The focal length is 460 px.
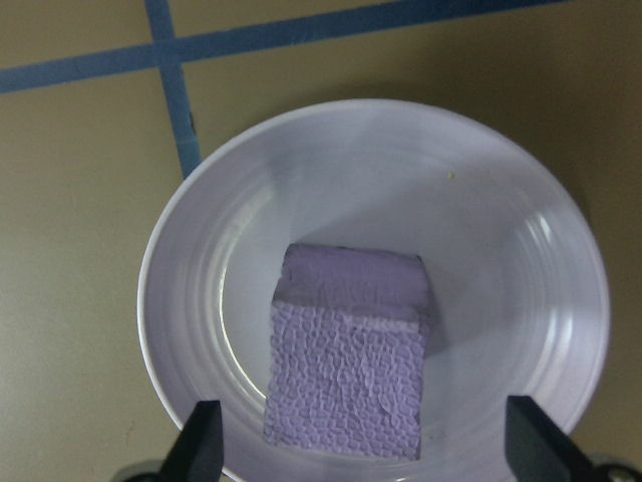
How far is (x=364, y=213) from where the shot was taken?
0.21 meters

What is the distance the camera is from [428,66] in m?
0.20

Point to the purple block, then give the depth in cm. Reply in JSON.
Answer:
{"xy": [352, 367], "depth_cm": 16.8}

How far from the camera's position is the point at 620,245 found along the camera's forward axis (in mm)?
211

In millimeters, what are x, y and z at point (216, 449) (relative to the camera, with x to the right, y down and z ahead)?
(-33, 62, 137)

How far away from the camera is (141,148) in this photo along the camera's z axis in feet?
0.71

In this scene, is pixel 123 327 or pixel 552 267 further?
pixel 123 327

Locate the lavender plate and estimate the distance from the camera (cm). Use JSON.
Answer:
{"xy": [502, 201], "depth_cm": 20.2}

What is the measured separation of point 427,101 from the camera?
0.20 m

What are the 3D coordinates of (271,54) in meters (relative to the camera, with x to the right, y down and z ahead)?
(-0.024, -0.079, 0.201)

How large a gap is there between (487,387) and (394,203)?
0.345ft

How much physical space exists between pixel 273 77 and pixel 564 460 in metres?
0.17

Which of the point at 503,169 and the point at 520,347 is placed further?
the point at 520,347

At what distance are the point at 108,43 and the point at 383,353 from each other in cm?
17.8

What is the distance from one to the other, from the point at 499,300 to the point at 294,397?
4.29 inches

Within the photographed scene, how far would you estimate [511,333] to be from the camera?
223 millimetres

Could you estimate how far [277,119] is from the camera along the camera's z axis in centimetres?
18.6

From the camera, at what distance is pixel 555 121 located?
0.650ft
